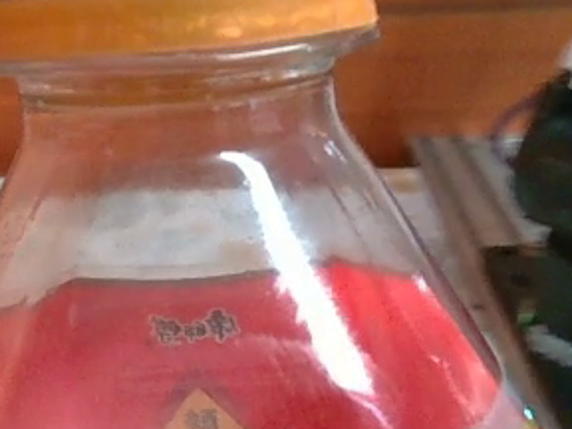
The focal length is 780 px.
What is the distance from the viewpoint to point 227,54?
6.6 centimetres

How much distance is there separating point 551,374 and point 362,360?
1.289 feet

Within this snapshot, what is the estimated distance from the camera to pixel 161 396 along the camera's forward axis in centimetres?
6.4

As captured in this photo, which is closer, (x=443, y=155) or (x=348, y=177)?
(x=348, y=177)

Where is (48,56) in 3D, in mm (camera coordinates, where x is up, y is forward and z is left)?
(14, 67, 21)

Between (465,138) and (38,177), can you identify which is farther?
(465,138)

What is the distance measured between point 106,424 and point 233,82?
0.031 meters

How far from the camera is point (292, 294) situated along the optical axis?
0.221ft

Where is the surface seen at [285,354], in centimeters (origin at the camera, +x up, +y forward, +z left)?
(-1.2, 6.6, 0.0)

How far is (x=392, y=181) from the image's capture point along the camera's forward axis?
661 mm

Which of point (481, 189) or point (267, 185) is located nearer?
point (267, 185)

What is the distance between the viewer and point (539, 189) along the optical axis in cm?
39.9

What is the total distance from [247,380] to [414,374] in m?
0.015

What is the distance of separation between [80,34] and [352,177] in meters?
0.029

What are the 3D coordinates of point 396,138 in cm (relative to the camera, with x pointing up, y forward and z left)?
(7.1, 73.7, -10.1)

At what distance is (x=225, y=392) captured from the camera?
6.4cm

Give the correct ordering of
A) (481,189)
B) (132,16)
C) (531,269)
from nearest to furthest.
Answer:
(132,16) < (531,269) < (481,189)

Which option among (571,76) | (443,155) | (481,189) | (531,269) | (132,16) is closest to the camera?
(132,16)

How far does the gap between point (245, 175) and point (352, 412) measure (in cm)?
2.2

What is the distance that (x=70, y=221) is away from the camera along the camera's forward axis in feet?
0.229

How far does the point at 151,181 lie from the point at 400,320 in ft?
0.084

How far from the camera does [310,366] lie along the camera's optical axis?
6.6 cm

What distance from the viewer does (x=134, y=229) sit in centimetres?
6.8
